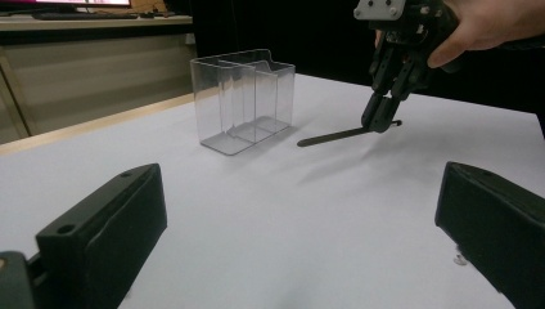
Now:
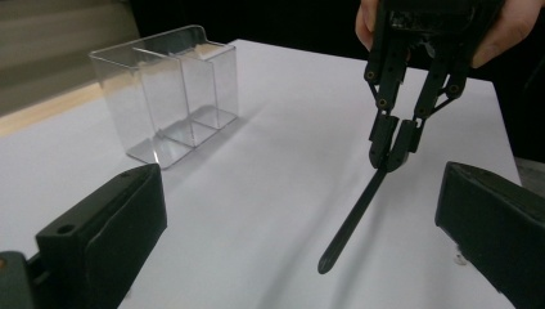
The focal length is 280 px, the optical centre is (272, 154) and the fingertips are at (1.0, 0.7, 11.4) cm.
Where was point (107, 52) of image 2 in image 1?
[201, 60]
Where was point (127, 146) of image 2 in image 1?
[203, 137]
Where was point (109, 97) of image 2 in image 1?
[197, 99]
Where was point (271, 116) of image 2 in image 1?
[319, 127]
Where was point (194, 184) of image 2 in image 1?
[254, 168]
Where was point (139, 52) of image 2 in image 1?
[223, 63]
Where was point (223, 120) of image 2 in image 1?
[279, 126]
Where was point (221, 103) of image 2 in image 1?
[279, 115]
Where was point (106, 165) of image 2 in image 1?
[183, 150]
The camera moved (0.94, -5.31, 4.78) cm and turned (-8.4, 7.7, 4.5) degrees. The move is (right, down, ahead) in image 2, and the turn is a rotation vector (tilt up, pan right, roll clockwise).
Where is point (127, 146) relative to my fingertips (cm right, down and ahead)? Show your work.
Same point in image 1: (203, 137)
Lens distortion: small
Without the rotation = (203, 137) rotated by (8.4, -7.7, -4.5) degrees = (157, 101)
Disparity in y = 101 − 146 = -45 px
Pixels from centre = 101 − 154 = -53 px
Depth = (focal length × move down − pixels from centre × move ahead) / disparity = (280 × (-5.31) − (-53) × 4.78) / (-45) = (-1486.8 − (-253.34)) / (-45) = -1233.46 / (-45) = 27.4 cm
Right of the camera ≈ -14.3 cm
Down from the camera ≈ -0.9 cm
From the fingertips = (right, down, depth) − fingertips = (-14.3, -0.9, 27.4) − (1.0, 0.7, 11.4) = (-15.3, -1.6, 16.0) cm
Between the fingers? no
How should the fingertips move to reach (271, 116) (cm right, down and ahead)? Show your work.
Same point in image 1: (319, 127)
Lens distortion: small
Without the rotation = (319, 127) rotated by (8.4, -7.7, -4.5) degrees = (278, 83)
Disparity in y = 83 − 116 = -33 px
Pixels from centre = 83 − 154 = -71 px
Depth = (focal length × move down − pixels from centre × move ahead) / disparity = (280 × (-5.31) − (-71) × 4.78) / (-33) = (-1486.8 − (-339.38)) / (-33) = -1147.42 / (-33) = 34.8 cm
Right of the camera = (x − centre x) × depth / focal length = (271 − 272) × 34.8 / 280 = -0.1 cm
Down from the camera = (y − centre y) × depth / focal length = (116 − 154) × 34.8 / 280 = -4.7 cm
From the fingertips = (right, down, depth) − fingertips = (-0.1, -4.7, 34.8) − (1.0, 0.7, 11.4) = (-1.1, -5.4, 23.4) cm
Between the fingers? no
